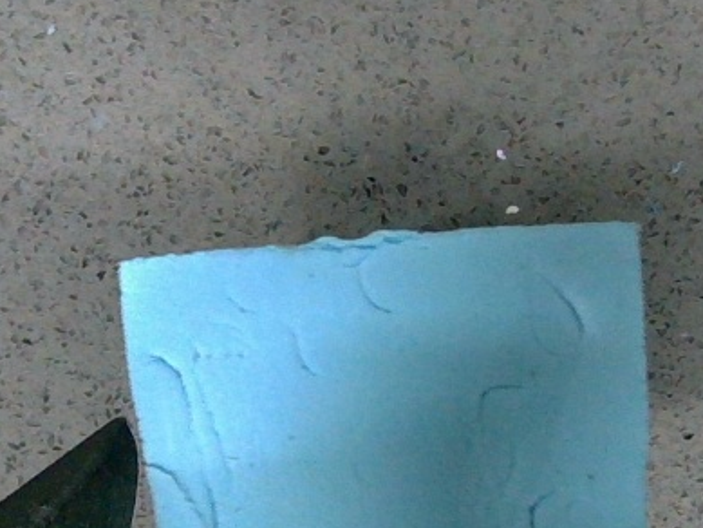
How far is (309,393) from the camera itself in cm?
8.1

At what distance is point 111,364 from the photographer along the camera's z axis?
196 mm

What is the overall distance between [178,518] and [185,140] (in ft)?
0.449

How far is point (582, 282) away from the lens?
0.081 m

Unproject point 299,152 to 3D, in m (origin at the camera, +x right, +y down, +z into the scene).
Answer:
(-0.014, -0.030, 0.199)

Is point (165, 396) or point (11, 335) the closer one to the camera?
point (165, 396)

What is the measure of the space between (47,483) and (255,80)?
140mm

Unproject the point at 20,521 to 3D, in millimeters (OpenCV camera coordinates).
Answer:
(-35, 27, 75)

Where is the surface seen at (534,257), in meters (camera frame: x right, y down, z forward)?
(0.021, -0.001, 0.081)

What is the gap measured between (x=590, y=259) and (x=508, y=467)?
25mm

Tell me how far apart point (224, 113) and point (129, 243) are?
1.73 inches

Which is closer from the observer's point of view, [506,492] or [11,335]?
[506,492]

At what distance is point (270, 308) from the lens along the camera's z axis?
0.082 metres

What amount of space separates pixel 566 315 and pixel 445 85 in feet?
0.426

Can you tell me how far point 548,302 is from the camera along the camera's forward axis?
0.080m

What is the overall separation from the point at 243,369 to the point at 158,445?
0.013m

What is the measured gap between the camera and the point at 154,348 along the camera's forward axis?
0.269ft

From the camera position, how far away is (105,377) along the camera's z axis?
196 mm

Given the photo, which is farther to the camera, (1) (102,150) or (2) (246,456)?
(1) (102,150)

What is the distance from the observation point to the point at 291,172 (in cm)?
19.8

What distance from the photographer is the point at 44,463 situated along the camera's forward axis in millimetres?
195
